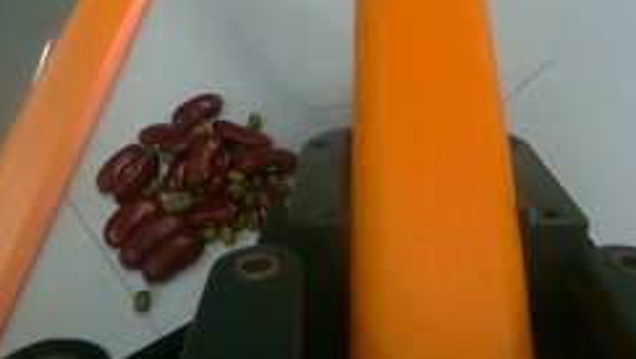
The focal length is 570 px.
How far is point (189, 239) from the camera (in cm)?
14.0
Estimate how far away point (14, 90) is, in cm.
15.9
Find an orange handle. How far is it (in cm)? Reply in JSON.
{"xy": [441, 323], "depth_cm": 7.0}
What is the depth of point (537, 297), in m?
0.079
